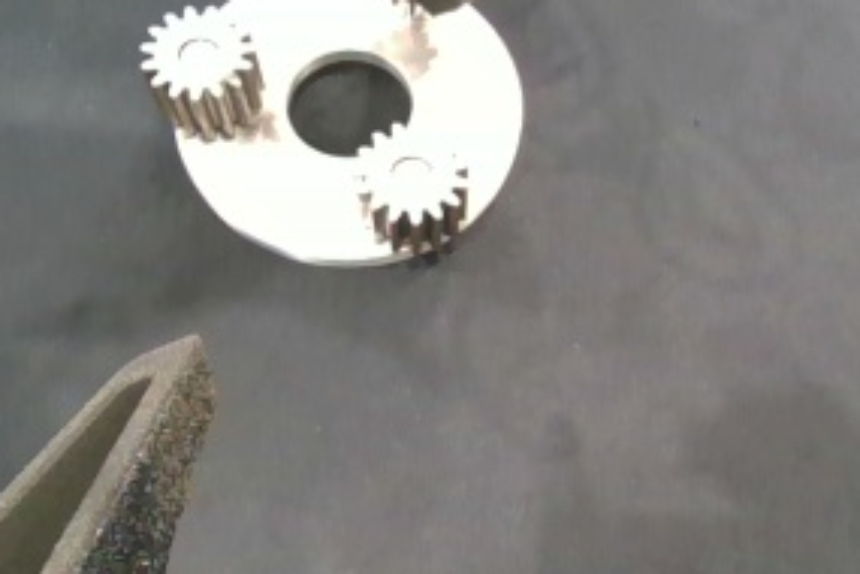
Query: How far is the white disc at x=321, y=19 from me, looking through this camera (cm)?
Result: 39.6
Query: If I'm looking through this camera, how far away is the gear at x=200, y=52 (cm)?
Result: 36.3
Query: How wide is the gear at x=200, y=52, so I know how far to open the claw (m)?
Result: 0.042
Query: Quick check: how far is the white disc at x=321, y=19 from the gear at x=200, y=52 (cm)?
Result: 5.7
